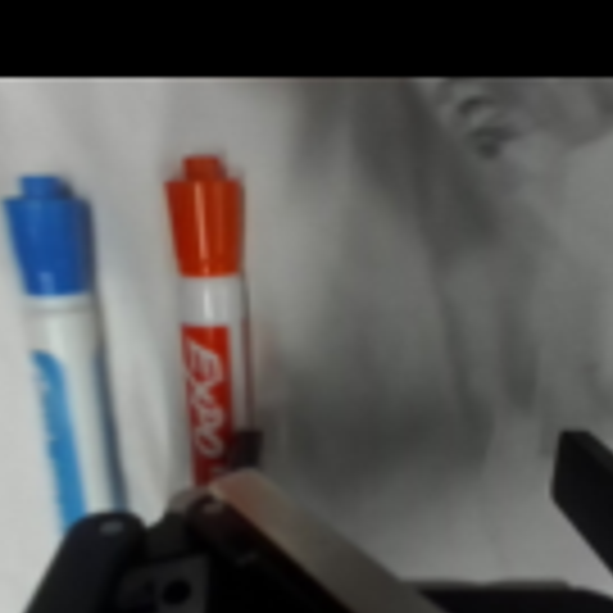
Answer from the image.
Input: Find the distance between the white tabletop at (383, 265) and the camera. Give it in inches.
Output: 6.0
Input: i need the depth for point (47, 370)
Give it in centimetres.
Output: 15.0
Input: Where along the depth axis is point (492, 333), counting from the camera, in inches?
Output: 6.2
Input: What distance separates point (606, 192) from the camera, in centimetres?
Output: 15.1
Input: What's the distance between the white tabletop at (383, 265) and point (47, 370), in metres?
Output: 0.097
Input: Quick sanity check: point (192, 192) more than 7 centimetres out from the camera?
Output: yes
